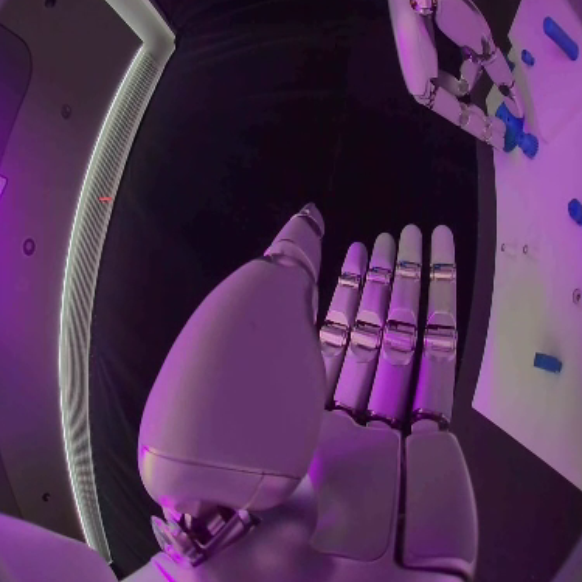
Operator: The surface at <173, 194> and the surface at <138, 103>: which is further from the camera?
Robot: the surface at <138, 103>
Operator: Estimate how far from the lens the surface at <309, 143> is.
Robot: approx. 63 cm
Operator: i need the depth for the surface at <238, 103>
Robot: approx. 75 cm
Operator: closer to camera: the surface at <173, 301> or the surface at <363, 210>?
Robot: the surface at <363, 210>
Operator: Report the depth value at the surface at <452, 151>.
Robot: approx. 49 cm
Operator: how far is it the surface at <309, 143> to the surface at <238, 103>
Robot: approx. 40 cm
